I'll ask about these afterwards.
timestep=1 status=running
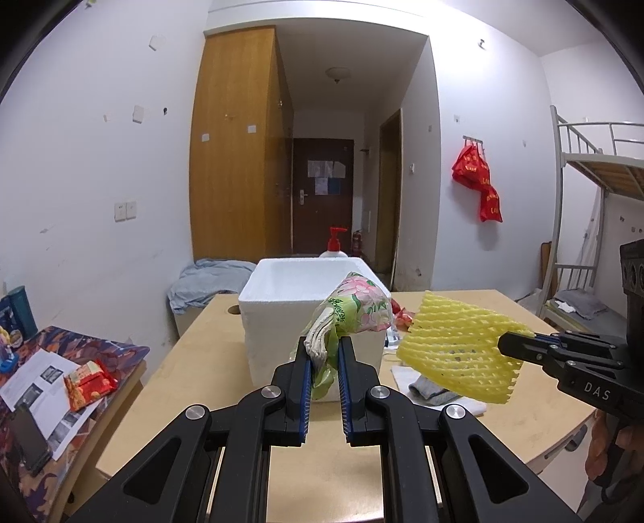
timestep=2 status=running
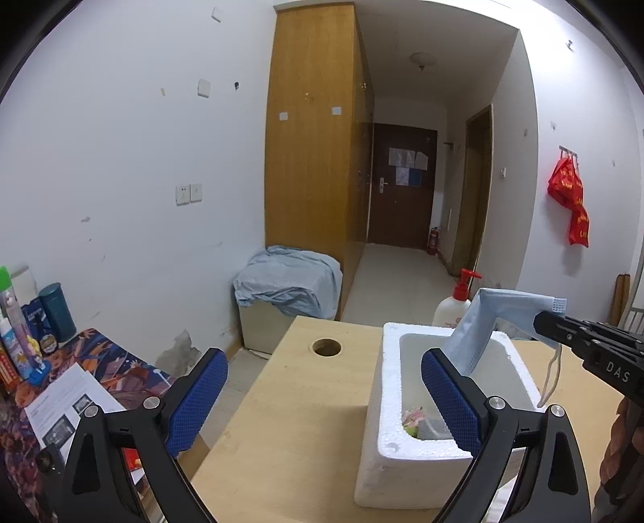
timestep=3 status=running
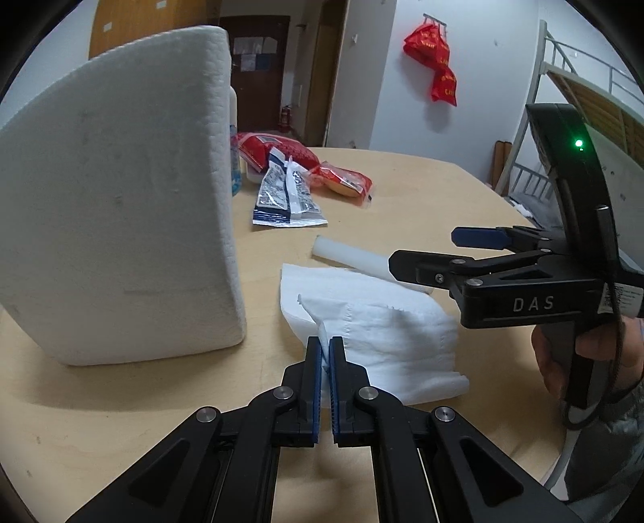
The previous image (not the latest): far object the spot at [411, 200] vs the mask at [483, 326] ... the spot at [411, 200]
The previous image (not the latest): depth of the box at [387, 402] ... 18.3 cm
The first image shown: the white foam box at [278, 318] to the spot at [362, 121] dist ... 446.7 cm
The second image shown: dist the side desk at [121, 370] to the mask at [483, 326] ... 59.5 cm
